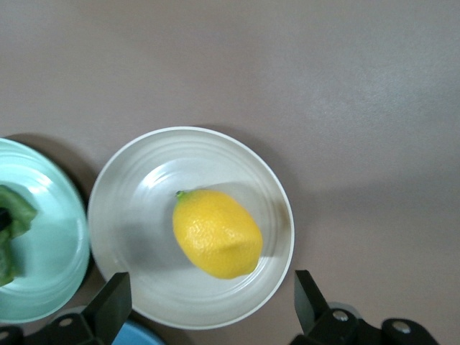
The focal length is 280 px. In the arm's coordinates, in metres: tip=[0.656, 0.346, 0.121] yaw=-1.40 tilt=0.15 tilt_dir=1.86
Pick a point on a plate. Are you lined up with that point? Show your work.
Plate: pixel (171, 159)
Going straight down, the gripper lands at: (226, 243)
Gap right in the image ≈ -0.062 m
Gap up in the image ≈ 0.059 m
Image right, in the arm's axes = (cos(yaw), sin(yaw)) = (cos(-1.40), sin(-1.40)) = (0.170, -0.985)
Image up, in the arm's axes = (-sin(yaw), cos(yaw)) = (0.985, 0.170)
Move = gap right × image right + gap up × image up = -0.062 × (0.170, -0.985) + 0.059 × (0.985, 0.170) = (0.048, 0.071) m
New position = tip + move = (0.656, 0.346) + (0.048, 0.071) = (0.704, 0.417) m
Length of the move = √(0.048² + 0.071²) = 0.086 m
Lined up (within 0.02 m)? 0.086 ≥ 0.02, so no
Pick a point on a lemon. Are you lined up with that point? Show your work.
Lemon: pixel (218, 233)
Going straight down, the gripper lands at: (226, 243)
Gap right in the image ≈ -0.007 m
Gap up in the image ≈ 0.007 m
Image right, in the arm's axes = (cos(yaw), sin(yaw)) = (cos(-1.40), sin(-1.40)) = (0.170, -0.985)
Image up, in the arm's axes = (-sin(yaw), cos(yaw)) = (0.985, 0.170)
Move = gap right × image right + gap up × image up = -0.007 × (0.170, -0.985) + 0.007 × (0.985, 0.170) = (0.006, 0.008) m
New position = tip + move = (0.656, 0.346) + (0.006, 0.008) = (0.662, 0.354) m
Length of the move = √(0.006² + 0.008²) = 0.010 m
Lined up (within 0.02 m)? 0.010 < 0.02, so yes
